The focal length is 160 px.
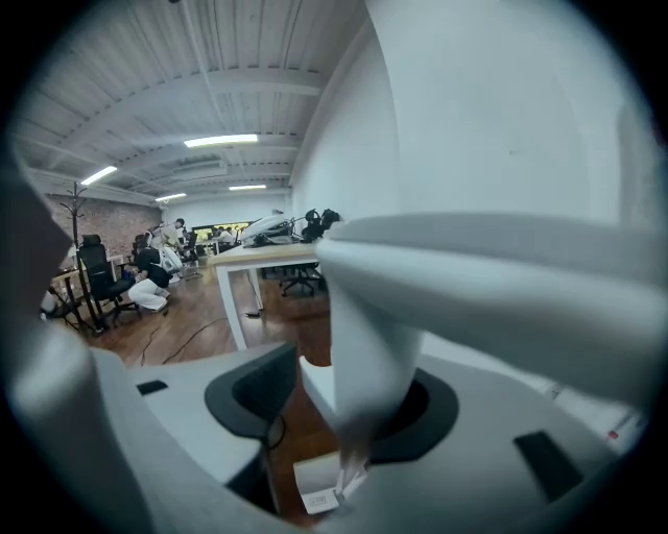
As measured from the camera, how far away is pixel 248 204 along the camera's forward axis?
417.8 cm

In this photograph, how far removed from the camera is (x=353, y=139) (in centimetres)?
118.6

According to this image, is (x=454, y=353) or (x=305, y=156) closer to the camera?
(x=454, y=353)

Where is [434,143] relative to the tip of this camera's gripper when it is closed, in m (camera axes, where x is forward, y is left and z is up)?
(0.249, -0.309, 0.415)

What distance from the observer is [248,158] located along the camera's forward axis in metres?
3.501

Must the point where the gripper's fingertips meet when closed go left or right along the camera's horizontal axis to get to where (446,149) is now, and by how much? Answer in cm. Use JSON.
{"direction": "right", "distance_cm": 32.3}

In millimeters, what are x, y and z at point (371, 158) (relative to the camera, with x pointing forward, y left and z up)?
(1014, -272, 779)

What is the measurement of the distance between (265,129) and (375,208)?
325.2 centimetres

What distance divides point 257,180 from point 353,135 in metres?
4.085

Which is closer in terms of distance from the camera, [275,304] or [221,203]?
[275,304]

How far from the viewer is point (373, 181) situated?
104.8 centimetres

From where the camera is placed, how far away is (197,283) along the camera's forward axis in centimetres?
254.2

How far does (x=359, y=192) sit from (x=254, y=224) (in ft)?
2.968

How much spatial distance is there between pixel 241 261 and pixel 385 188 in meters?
0.944

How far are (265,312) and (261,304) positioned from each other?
0.107 meters

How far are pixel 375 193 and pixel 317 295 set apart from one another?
56.49 inches

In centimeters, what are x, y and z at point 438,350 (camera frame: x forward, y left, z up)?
(42.5, -34.5, -28.6)

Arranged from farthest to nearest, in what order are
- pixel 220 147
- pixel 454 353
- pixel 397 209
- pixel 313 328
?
pixel 220 147 > pixel 313 328 > pixel 397 209 > pixel 454 353

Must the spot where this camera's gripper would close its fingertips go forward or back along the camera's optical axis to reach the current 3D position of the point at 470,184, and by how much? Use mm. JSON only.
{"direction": "forward", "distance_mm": 190}

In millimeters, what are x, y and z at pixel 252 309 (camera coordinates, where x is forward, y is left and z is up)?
(1666, 943, -521)

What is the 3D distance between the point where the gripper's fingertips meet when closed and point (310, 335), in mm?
1271

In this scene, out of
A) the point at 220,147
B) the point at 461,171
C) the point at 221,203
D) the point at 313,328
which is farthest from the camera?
the point at 221,203

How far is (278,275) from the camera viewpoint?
2.900 meters

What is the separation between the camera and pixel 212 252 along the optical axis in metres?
3.958

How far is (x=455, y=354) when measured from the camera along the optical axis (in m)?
0.366

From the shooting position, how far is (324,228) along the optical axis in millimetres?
1183
